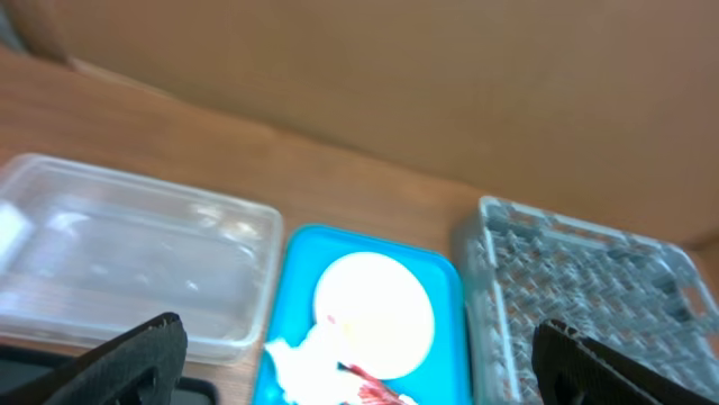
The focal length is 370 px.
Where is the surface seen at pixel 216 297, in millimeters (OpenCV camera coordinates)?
(-202, 132, 510)

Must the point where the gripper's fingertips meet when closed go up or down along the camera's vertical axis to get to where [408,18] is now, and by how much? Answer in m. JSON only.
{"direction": "up", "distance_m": 0.302}

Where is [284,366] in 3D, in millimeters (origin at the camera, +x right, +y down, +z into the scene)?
(-96, 206, 461)

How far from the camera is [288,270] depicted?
1.844 feet

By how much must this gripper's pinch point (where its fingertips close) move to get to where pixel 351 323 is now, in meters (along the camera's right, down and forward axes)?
(-0.013, 0.143, 0.442)

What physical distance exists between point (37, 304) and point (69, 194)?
147 millimetres

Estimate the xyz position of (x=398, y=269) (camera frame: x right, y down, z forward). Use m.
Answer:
(0.062, 0.109, 0.603)

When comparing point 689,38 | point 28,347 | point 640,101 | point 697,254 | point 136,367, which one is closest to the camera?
point 136,367

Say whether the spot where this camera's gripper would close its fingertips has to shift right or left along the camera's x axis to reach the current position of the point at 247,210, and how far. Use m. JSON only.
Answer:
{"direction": "left", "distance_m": 0.155}

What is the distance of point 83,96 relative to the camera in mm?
631

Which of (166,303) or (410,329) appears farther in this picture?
(410,329)

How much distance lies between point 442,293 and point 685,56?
514 mm

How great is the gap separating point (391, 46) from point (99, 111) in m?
0.51

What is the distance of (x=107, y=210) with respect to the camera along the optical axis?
0.52 meters

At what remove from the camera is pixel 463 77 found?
594mm

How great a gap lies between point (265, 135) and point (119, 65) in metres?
0.29

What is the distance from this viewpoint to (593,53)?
542 mm

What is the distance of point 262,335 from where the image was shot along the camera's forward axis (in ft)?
1.66

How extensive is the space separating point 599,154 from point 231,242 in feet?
2.29

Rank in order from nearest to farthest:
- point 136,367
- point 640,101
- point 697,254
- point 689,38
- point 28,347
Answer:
1. point 136,367
2. point 28,347
3. point 689,38
4. point 640,101
5. point 697,254

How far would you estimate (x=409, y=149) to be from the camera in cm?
74.1

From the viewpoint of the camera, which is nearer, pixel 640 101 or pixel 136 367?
pixel 136 367

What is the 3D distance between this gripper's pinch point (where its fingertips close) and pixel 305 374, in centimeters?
41.7

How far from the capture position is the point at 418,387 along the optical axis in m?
0.53

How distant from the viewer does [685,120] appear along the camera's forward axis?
630mm

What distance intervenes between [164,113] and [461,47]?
0.53 metres

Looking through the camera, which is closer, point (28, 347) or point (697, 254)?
point (28, 347)
